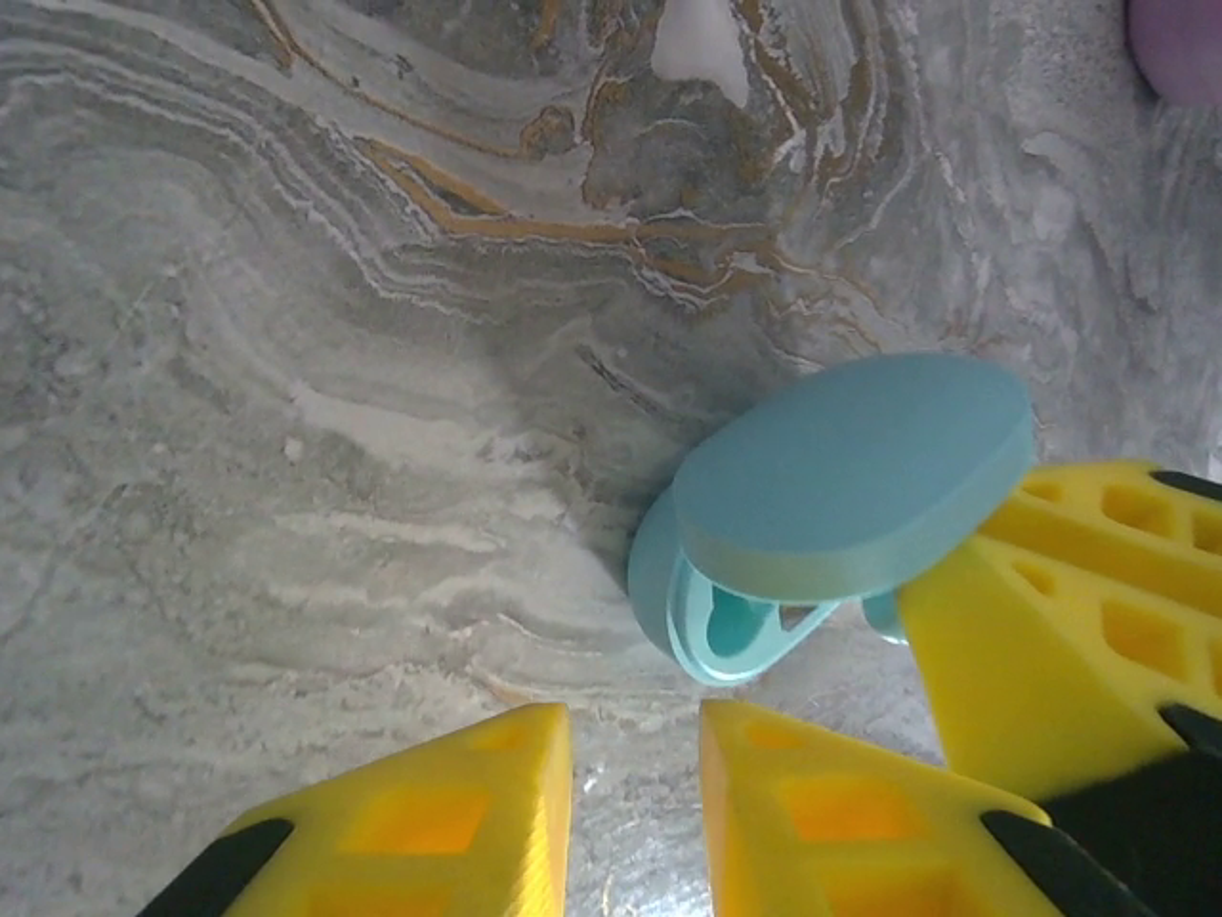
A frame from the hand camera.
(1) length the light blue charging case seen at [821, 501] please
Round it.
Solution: 3 inches
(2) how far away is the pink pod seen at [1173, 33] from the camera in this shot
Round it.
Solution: 8 inches
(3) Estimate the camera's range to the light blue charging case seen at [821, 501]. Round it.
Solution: 4 inches
